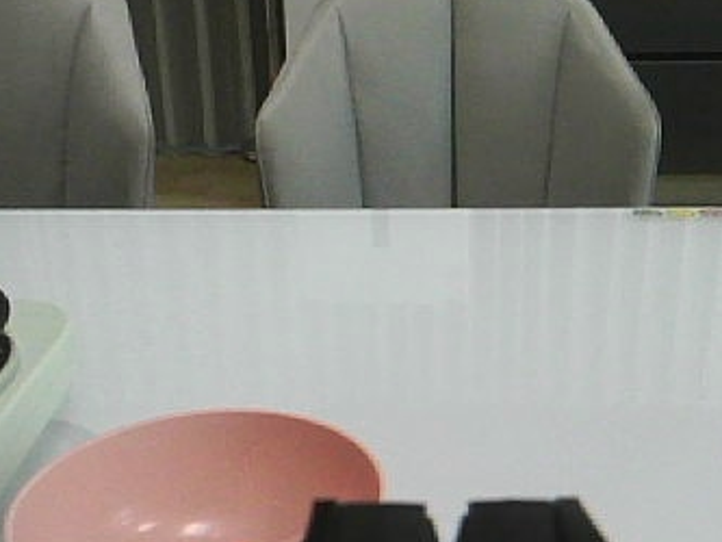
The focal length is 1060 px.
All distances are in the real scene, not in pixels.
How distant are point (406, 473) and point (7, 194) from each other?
1036 millimetres

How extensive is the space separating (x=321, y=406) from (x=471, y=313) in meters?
0.157

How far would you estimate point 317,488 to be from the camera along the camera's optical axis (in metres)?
0.436

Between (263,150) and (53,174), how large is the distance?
0.972ft

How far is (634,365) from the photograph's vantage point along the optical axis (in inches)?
24.37

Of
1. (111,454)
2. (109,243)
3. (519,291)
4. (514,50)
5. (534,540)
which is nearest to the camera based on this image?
(534,540)

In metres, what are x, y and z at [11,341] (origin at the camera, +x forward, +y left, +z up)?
(0.520, 0.165, -0.034)

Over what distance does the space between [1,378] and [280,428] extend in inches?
5.18

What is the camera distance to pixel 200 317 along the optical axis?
69.9 centimetres

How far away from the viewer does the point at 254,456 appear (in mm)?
449

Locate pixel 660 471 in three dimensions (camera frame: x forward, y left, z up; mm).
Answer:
(508, -145, -97)

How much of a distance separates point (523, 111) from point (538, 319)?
695 millimetres

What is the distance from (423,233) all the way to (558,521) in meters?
0.748

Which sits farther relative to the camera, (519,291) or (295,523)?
(519,291)

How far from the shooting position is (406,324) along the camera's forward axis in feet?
2.234

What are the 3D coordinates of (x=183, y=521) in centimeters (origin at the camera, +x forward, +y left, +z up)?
(44.0, 7.2, -10.2)

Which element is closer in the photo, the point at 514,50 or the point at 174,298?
the point at 174,298

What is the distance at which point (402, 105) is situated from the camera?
1346 millimetres

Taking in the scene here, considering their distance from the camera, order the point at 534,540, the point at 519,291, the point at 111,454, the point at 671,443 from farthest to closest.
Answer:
the point at 519,291, the point at 671,443, the point at 111,454, the point at 534,540

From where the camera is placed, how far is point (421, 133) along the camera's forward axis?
135.7cm

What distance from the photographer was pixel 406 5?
134.8 cm

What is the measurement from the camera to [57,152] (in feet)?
4.503

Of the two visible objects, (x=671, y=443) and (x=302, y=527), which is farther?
(x=671, y=443)
